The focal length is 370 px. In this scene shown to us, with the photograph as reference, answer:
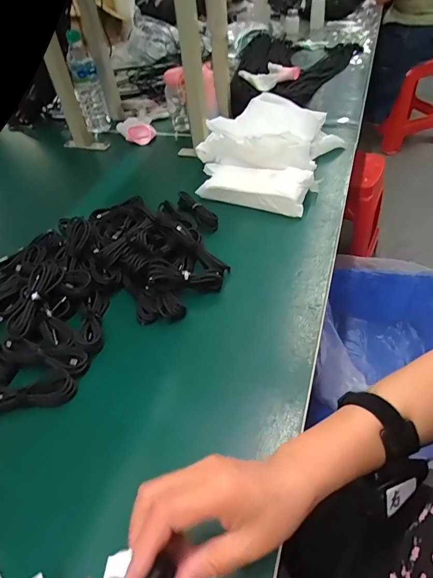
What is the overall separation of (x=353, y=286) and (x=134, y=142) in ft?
2.793

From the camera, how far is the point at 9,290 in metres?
0.553

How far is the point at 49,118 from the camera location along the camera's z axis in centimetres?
105.2

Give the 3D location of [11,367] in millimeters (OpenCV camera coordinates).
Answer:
(-264, 100, 479)

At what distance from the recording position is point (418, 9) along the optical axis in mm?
1260

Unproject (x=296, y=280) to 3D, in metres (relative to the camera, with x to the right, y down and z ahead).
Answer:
(0.118, -0.013, 0.552)

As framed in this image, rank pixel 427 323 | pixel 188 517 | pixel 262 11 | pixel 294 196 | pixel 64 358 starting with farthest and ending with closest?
pixel 262 11 → pixel 427 323 → pixel 294 196 → pixel 64 358 → pixel 188 517

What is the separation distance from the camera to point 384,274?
1263 mm

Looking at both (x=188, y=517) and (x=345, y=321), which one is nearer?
(x=188, y=517)

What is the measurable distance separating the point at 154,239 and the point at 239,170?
0.785 feet

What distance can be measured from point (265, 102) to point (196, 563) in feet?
2.697

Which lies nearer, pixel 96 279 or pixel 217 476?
pixel 217 476

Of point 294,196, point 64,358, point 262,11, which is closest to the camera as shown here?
point 64,358

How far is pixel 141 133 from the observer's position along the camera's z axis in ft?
2.891

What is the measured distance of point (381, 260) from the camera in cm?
123.4

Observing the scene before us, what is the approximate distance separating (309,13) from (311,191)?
1.147m

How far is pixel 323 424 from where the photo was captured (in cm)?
33.0

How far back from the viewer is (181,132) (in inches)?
36.49

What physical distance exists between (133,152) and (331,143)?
489 millimetres

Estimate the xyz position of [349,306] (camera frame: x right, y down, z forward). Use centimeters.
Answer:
(47.7, 6.4, 134.0)

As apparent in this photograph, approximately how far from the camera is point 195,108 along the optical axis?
796mm

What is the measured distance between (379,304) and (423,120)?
149.1cm

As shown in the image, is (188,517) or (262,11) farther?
(262,11)
